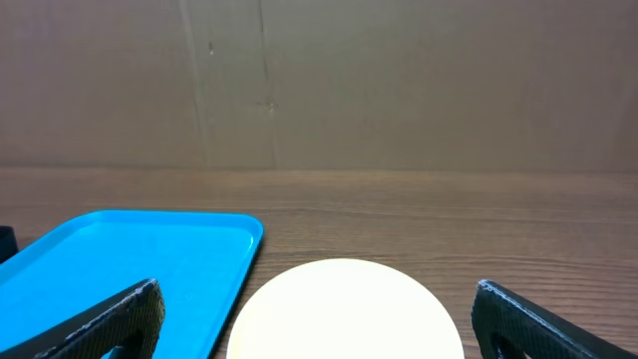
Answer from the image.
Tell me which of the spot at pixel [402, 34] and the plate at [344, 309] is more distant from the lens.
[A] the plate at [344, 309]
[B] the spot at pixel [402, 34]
B
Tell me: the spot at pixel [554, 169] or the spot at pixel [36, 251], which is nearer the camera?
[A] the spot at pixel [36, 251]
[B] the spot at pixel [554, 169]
A
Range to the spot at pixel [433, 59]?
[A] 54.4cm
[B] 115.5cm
A
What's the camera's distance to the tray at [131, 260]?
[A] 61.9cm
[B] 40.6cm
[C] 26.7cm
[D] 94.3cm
B
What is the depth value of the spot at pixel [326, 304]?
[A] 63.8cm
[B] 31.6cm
B
